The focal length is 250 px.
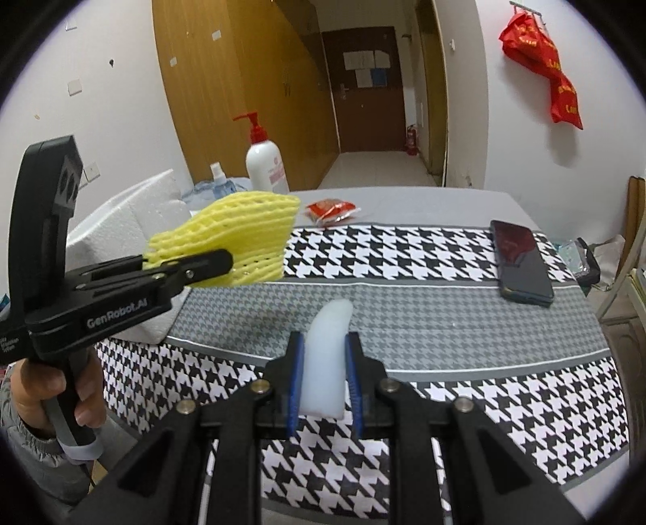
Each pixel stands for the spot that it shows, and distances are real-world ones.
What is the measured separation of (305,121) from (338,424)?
8.046 feet

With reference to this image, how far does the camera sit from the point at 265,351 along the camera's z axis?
22.9 cm

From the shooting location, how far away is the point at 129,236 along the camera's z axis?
0.637 ft

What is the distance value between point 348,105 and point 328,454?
389.8 centimetres

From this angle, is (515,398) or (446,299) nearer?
(515,398)

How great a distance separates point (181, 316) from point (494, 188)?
1413 millimetres

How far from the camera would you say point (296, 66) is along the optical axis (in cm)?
170.0

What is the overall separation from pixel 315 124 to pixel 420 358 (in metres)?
2.734

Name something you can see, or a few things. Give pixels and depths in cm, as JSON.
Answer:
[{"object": "pump bottle", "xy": [267, 166], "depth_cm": 33.4}]

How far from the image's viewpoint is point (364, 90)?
2803 millimetres

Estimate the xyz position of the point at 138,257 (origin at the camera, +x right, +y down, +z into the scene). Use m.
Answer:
(-0.140, -0.013, 0.149)

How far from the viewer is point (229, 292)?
30.4 cm

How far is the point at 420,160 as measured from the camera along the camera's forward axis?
289.1 cm

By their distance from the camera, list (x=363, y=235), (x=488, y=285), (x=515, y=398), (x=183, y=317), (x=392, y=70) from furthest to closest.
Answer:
(x=392, y=70) → (x=363, y=235) → (x=183, y=317) → (x=488, y=285) → (x=515, y=398)

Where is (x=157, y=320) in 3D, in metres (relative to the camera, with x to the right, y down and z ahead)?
(-0.195, 0.053, 0.240)

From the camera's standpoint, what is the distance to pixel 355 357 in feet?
0.311

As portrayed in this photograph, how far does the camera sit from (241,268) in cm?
17.6

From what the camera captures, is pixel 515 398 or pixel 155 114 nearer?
pixel 515 398
